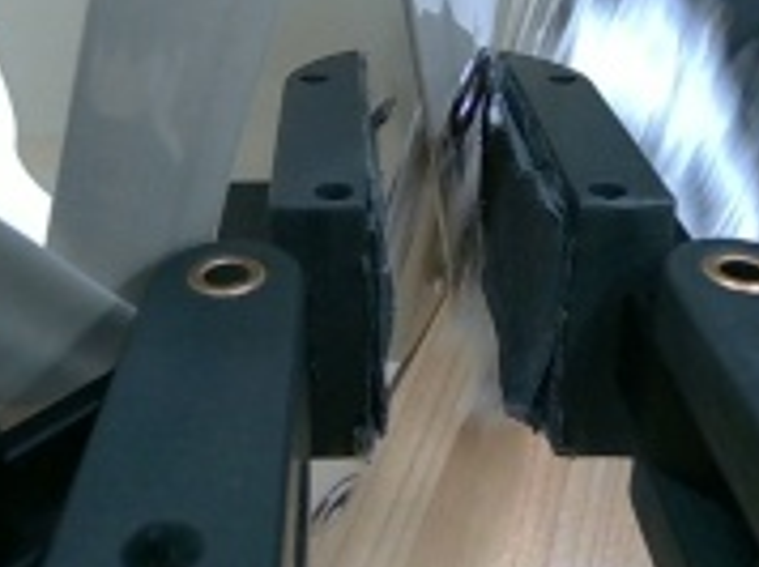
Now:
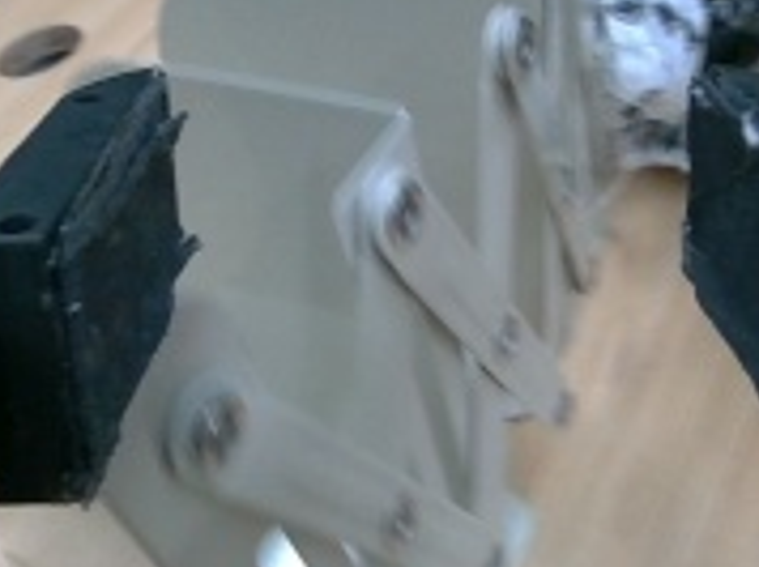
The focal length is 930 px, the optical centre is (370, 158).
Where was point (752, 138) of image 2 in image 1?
on the gripper
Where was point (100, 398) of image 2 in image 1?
on the gripper
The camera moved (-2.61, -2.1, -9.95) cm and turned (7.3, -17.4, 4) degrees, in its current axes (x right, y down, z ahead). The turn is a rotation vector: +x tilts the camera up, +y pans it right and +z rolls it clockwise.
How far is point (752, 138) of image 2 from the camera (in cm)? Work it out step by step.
In image 1: it moves with the camera, so can't triangulate
Estimated depth ≈ 9.3 cm
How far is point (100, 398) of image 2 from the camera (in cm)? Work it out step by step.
In image 1: it moves with the camera, so can't triangulate
Estimated depth ≈ 8.0 cm
